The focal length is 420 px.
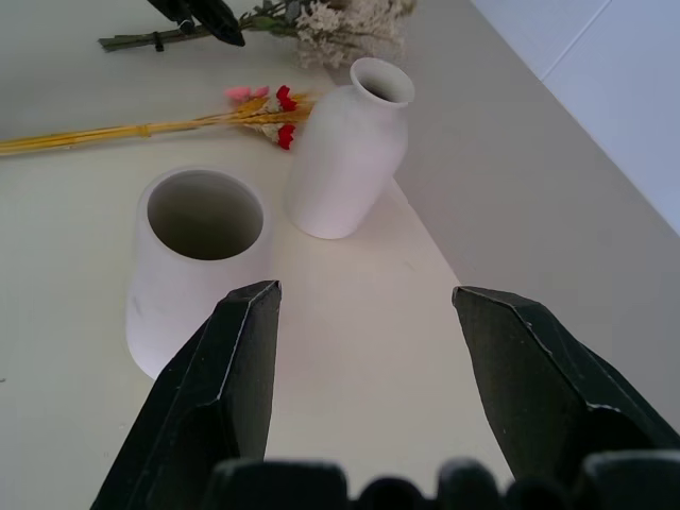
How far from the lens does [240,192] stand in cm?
21.4

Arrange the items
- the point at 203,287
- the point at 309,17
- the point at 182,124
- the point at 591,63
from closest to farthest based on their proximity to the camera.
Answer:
the point at 203,287 → the point at 182,124 → the point at 309,17 → the point at 591,63

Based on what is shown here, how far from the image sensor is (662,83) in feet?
1.781

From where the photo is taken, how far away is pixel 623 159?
606 mm

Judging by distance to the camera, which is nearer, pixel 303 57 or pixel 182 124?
pixel 182 124

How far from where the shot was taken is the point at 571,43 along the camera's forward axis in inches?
24.61

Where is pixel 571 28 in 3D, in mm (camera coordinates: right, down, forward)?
(352, -337, 620)

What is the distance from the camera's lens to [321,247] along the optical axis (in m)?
0.376

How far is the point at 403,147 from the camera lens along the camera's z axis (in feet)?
1.051

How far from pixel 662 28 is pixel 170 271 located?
66.5 centimetres

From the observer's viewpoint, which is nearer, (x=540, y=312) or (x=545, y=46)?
(x=540, y=312)

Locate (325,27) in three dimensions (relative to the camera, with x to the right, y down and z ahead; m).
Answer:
(-0.010, -0.249, 0.457)

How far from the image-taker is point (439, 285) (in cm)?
40.4

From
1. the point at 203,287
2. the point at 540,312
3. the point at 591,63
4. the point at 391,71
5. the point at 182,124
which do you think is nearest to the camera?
the point at 540,312

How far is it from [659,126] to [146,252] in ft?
2.169

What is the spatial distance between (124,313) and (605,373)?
287 millimetres

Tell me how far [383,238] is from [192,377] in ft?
1.162

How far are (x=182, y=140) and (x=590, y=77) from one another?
588mm

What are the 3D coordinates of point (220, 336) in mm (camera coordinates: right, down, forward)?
(-19, 14, 70)

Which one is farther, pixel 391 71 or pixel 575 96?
pixel 575 96

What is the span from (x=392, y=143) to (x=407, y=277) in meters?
0.137

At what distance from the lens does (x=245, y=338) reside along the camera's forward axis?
71 mm

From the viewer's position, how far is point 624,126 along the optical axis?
59.4cm
